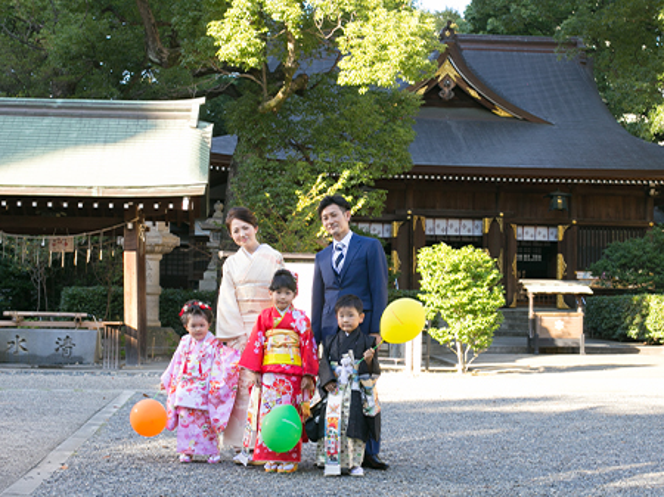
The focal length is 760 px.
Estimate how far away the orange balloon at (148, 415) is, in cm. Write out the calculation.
Edges: (148, 398), (148, 436)
True span ~ 21.3 cm
Span in pixels = 436 - 398 = 38 px
Depth = focal length * true span / span in pixels = 760 * 21.3 / 38 = 426.0 cm
